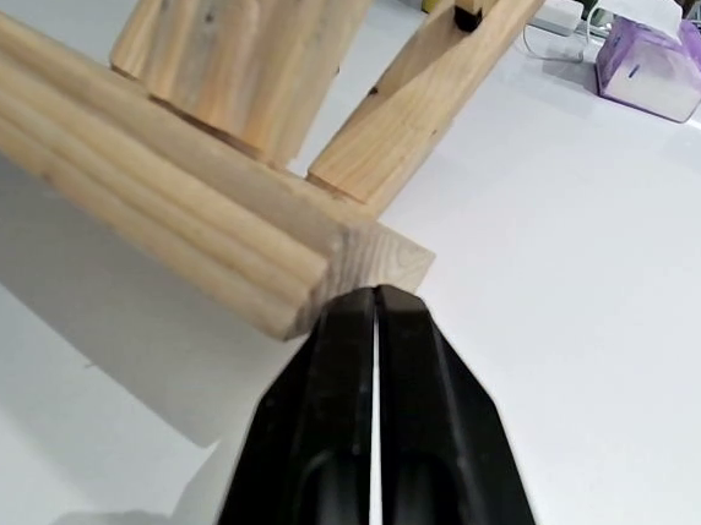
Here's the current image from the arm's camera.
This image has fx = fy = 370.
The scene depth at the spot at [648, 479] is 14.0 centimeters.
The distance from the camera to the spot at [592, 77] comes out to 44.2 centimeters.
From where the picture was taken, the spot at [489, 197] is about 25.4 centimeters away.
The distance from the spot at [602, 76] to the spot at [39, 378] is 54.8 centimeters.
